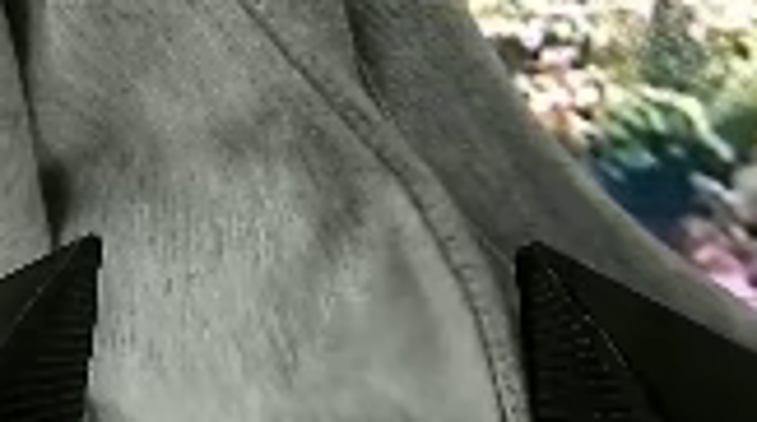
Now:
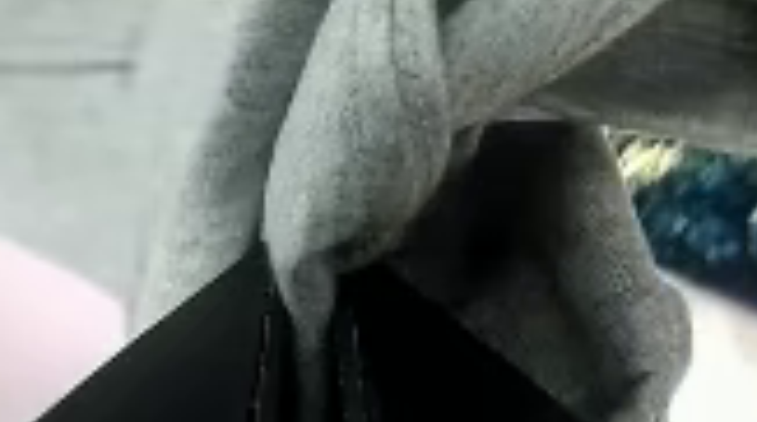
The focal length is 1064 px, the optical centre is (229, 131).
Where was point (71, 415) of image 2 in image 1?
on the gripper
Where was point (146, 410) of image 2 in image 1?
on the gripper
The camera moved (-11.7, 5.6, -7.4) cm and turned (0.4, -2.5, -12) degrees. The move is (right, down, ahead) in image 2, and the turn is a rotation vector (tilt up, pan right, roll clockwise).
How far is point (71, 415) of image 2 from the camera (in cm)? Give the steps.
Same point in image 1: it moves with the camera, so can't triangulate
Estimated depth ~ 11.0 cm
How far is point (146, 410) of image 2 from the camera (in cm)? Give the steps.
Same point in image 1: it moves with the camera, so can't triangulate
Estimated depth ~ 11.0 cm
